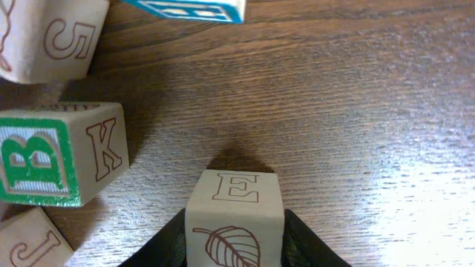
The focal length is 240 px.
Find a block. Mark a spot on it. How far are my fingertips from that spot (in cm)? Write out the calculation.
Where the fingertips would meet: pixel (234, 221), depth ≈ 9.5 cm
Block: pixel (234, 219), depth ≈ 7.5 cm
Forward = object depth - fingertip depth = 7.5 - 9.5 = -2.0 cm
Right of the fingertips ≈ 0.0 cm
Down from the fingertips ≈ -0.8 cm
Distance = √(forward² + right² + down²) = √((-2.0)² + 0.0² + (-0.8)²) = 2.2 cm
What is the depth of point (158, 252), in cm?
6.1
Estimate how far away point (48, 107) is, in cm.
8.8
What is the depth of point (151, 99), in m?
0.097
